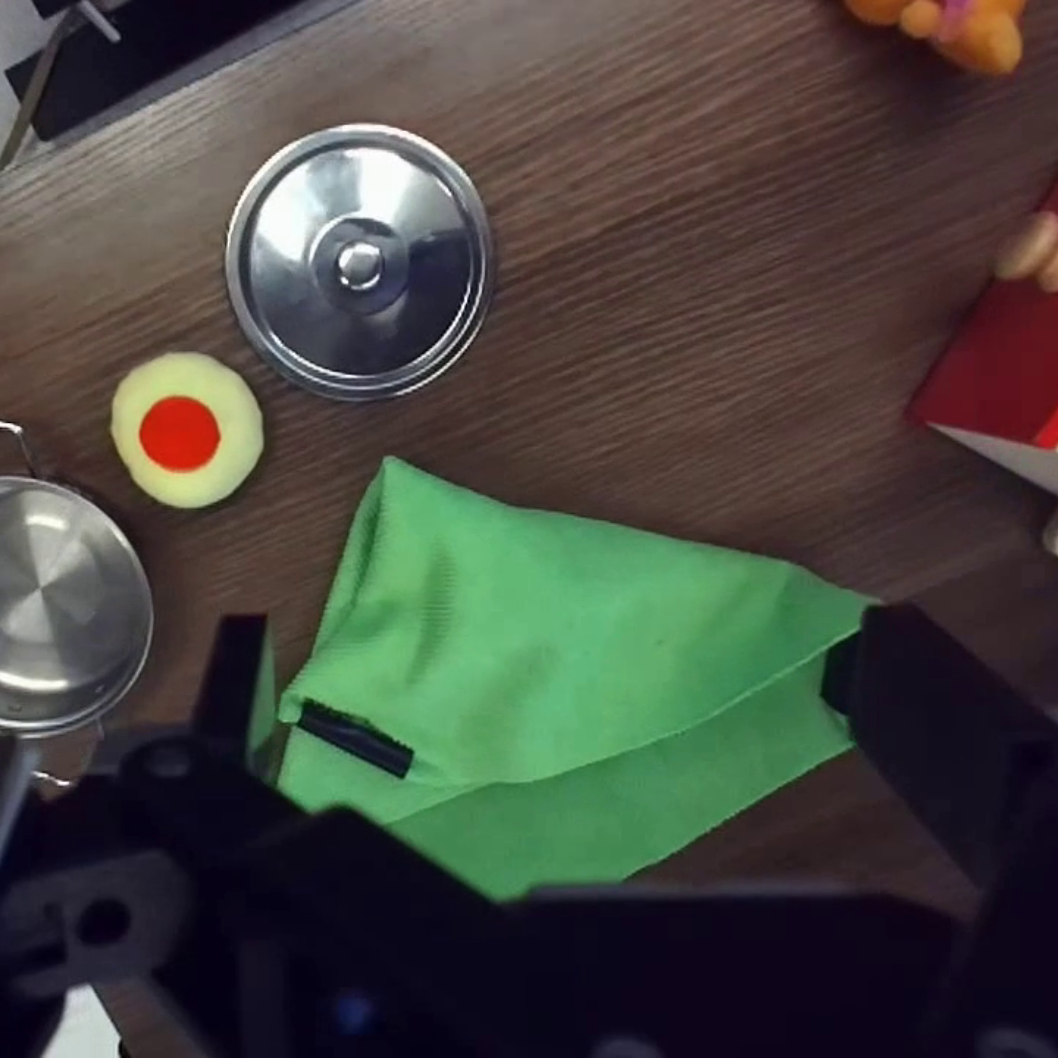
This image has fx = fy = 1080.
The width of the shiny metal lid at (357, 259) is 9.6 centimetres.
